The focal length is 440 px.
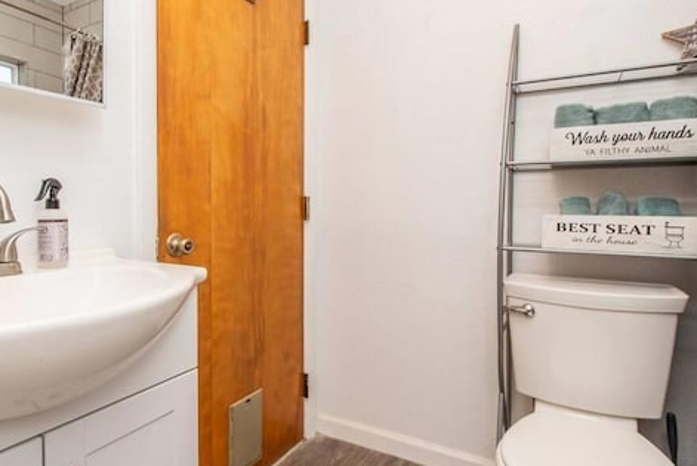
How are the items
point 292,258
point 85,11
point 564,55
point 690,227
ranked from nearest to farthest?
point 85,11 < point 690,227 < point 564,55 < point 292,258

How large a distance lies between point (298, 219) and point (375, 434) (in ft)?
3.09

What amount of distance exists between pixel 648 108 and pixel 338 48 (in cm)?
114

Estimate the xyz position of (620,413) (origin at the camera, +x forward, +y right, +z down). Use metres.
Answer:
(1.27, 0.73, 0.49)

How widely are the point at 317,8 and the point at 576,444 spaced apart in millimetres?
1806

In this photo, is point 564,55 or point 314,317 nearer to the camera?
point 564,55

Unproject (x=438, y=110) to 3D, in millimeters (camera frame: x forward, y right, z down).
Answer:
(1688, 338, -469)

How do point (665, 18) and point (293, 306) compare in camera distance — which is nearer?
point (665, 18)

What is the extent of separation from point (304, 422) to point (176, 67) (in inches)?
59.3

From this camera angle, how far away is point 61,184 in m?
0.98

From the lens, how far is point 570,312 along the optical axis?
4.30 ft

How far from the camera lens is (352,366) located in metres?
1.92

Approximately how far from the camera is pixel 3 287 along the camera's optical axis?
2.62 feet

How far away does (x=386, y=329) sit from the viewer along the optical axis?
183cm

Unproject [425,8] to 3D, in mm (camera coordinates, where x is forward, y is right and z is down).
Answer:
(1691, 292, -868)

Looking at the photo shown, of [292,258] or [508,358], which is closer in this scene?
[508,358]

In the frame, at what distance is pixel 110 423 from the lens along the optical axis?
0.76 meters

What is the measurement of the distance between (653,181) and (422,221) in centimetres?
73

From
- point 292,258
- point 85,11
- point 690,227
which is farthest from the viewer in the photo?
point 292,258

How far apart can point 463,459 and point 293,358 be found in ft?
2.44

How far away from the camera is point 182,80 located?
4.07 feet

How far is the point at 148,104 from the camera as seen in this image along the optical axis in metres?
1.16

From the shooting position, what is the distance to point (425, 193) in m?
1.73
